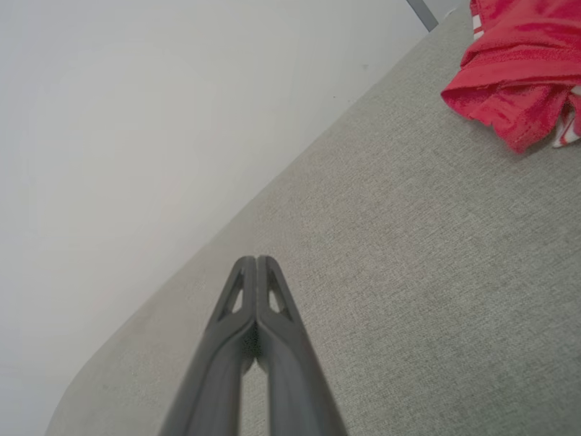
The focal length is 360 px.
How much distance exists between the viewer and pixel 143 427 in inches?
11.54

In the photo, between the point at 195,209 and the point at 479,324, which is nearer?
the point at 479,324

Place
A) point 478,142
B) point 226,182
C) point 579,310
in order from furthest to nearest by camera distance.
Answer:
point 226,182 > point 478,142 > point 579,310

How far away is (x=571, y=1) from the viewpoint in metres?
0.183

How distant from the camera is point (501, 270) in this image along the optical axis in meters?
0.174

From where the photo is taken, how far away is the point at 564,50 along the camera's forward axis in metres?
0.182

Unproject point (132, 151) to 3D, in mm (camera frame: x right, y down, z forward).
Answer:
(-278, -117, 606)

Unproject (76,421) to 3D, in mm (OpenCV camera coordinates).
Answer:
(-278, 265, 422)

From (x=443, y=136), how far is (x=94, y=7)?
513mm

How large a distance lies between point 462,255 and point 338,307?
3.05 inches

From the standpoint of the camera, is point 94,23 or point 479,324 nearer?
point 479,324

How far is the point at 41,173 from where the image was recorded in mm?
594

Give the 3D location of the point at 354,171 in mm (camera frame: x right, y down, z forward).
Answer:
(53, -39, 310)

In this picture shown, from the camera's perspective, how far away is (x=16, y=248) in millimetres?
657

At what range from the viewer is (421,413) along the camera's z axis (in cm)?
16.1

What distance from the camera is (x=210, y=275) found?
15.08 inches

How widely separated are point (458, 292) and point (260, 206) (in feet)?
0.854

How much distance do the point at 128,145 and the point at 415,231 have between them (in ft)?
1.761

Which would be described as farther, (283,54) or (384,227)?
(283,54)

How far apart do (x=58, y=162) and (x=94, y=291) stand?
0.304 meters

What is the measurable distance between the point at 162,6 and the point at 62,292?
594 millimetres

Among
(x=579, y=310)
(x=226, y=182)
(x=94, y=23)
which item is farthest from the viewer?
(x=226, y=182)

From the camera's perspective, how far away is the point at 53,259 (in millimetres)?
680
